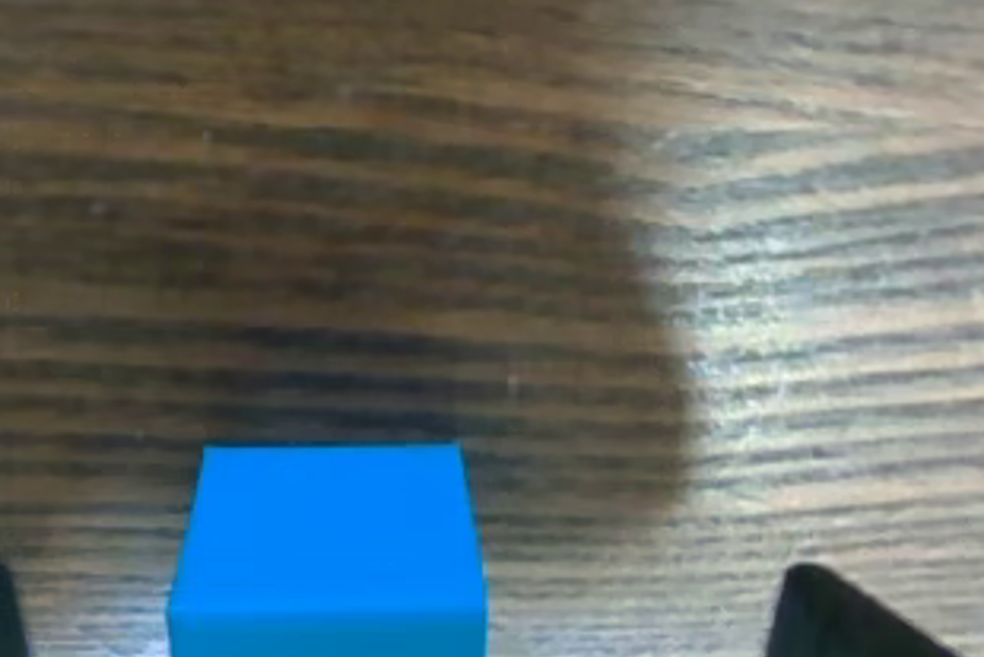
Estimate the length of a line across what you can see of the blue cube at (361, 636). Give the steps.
True size ~ 2.5 cm
Edges: (169, 640), (487, 635)
Size in pixels = sqrt((487 - 169)**2 + (640 - 635)**2) = 318 px
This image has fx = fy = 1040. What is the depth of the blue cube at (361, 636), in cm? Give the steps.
Depth = focal length * true size / size in pixels = 1040 * 2.5 / 318 = 8.2 cm
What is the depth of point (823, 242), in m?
0.102
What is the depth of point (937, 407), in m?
0.110
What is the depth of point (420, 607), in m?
0.083
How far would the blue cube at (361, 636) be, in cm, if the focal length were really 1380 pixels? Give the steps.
Depth = focal length * true size / size in pixels = 1380 * 2.5 / 318 = 10.8 cm
